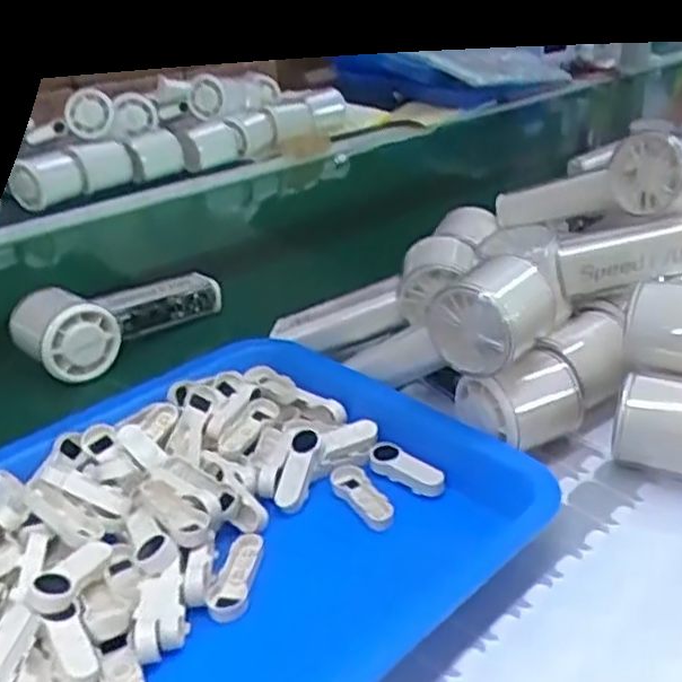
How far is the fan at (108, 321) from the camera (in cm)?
61.1
